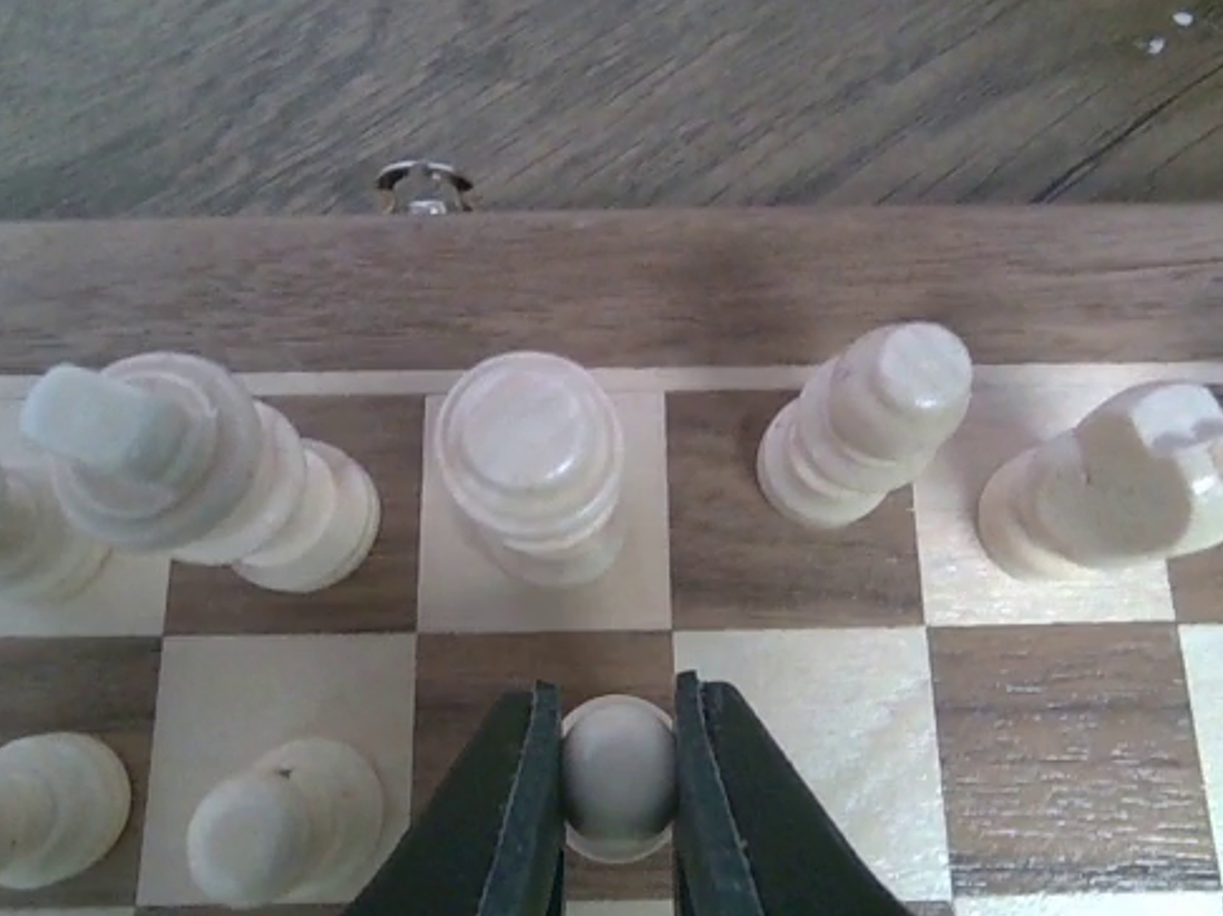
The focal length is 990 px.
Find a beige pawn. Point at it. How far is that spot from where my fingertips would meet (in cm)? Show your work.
Where the fingertips would meet: at (620, 745), depth ≈ 9.5 cm
Beige pawn: at (617, 763), depth ≈ 8.9 cm
Forward = object depth − fingertip depth = 8.9 − 9.5 = -0.6 cm
Right of the fingertips ≈ 0.0 cm
Down from the fingertips ≈ 0.0 cm
Straight-line distance = √(forward² + right² + down²) = √((-0.6)² + 0.0² + 0.0²) = 0.6 cm
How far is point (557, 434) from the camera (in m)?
0.08
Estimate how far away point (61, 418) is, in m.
0.07
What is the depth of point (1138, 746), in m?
0.12
